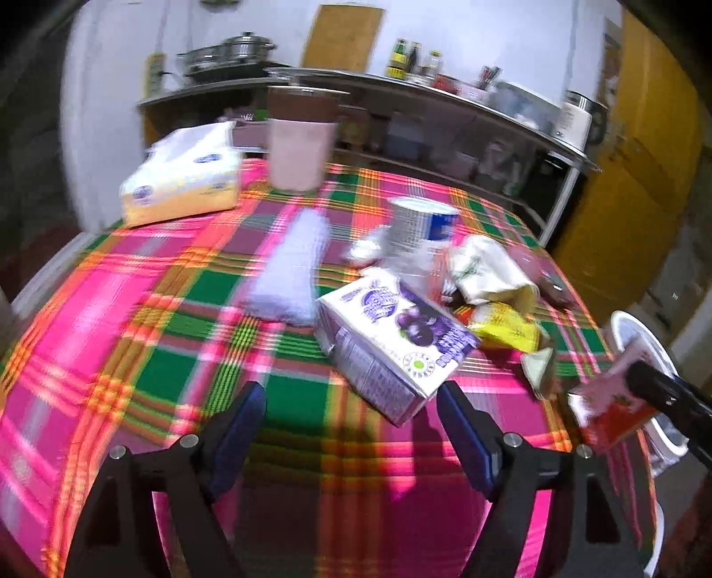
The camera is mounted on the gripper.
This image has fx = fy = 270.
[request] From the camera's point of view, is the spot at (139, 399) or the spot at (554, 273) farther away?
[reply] The spot at (554, 273).
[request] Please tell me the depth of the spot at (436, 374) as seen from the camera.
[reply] 11.3 centimetres.
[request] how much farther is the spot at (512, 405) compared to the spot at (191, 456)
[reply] 8.5 centimetres.
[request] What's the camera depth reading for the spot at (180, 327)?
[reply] 14.7 centimetres.
